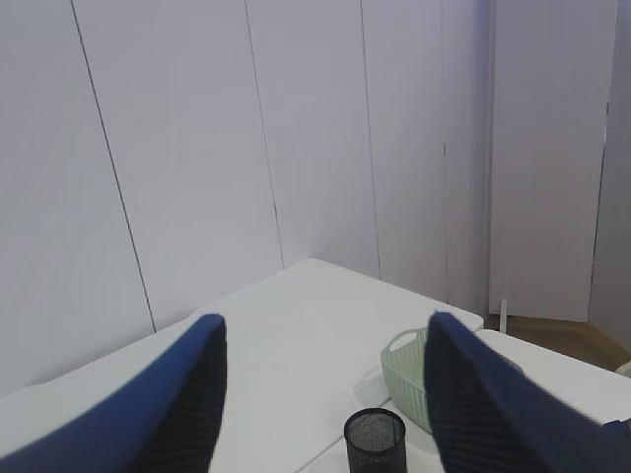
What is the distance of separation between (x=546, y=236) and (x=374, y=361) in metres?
1.32

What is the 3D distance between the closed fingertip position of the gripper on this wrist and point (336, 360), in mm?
897

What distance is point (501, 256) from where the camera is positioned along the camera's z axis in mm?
2105

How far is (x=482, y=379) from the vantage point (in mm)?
86

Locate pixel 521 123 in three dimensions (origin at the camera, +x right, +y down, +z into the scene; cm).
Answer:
(78.6, -37.0, 187.7)

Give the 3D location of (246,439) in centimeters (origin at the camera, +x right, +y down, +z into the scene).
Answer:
(-11.5, 36.1, 80.6)

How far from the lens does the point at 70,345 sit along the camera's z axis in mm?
1077

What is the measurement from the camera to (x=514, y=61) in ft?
5.96

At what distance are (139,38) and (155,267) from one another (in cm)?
51.4

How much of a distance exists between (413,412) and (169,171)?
0.74 m

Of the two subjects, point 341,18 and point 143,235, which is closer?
point 143,235

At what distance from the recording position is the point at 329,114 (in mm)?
1416

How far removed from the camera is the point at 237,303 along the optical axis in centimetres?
126.2

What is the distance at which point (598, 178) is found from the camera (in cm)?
181.0

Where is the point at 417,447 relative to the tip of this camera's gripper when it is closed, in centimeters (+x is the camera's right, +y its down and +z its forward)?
(15.3, 32.0, 63.3)

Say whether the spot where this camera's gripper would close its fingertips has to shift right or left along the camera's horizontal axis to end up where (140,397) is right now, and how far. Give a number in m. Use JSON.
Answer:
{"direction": "left", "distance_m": 0.032}

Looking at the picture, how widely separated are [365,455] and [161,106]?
32.92 inches

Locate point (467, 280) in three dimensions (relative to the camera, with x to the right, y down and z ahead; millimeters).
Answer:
(663, 265, 2132)

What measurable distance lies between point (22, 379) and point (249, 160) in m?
0.71

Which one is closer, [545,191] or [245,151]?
[245,151]

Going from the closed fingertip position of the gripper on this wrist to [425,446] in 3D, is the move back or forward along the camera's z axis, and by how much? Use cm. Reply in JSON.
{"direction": "forward", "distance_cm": 63.3}

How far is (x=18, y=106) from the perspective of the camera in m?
0.92

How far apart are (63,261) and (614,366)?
1.94m

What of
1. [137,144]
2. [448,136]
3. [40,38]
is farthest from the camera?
[448,136]

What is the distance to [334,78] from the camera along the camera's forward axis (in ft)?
4.60

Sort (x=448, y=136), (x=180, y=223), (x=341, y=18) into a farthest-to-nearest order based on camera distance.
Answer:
(x=448, y=136) > (x=341, y=18) > (x=180, y=223)
